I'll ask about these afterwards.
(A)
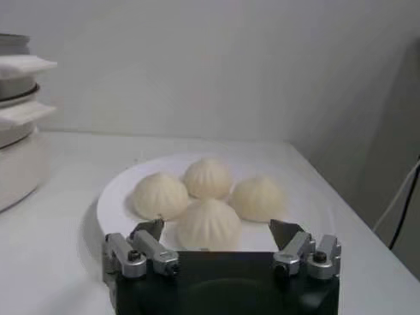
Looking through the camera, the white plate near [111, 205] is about 37.5 cm away.
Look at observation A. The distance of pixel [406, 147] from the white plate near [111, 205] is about 75.9 cm.
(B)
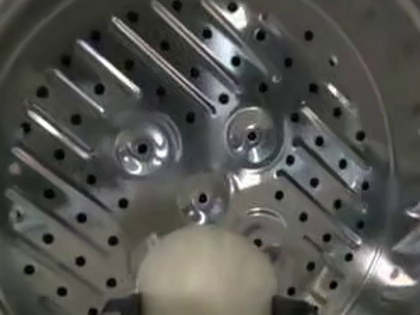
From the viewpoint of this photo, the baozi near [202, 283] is 23.2 cm away.
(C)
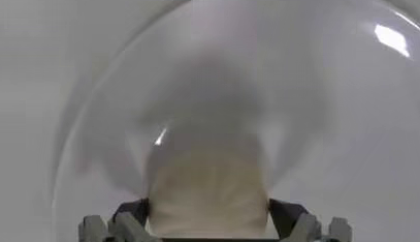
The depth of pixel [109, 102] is 21.3 cm.
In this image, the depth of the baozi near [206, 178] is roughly 24.1 cm.
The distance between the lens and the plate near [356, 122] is 25.5 cm.
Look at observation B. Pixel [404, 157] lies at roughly 31.8 cm from the camera.
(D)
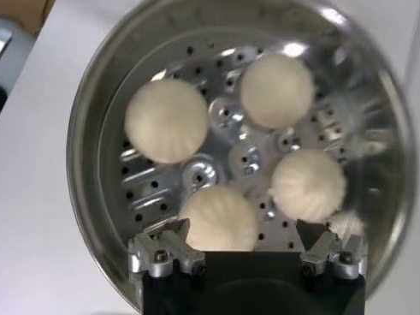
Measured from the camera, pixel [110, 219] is 24.7 cm away.
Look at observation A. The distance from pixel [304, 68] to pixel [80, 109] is 53.6 cm.
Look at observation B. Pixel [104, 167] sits 27.7 cm from the camera.
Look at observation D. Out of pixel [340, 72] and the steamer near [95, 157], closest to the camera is the steamer near [95, 157].
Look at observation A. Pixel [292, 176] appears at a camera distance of 48.8 cm.
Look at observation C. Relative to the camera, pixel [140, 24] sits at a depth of 23.6 cm.
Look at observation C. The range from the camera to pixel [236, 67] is 23.6 cm.
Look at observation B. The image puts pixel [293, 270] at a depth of 31.8 cm.
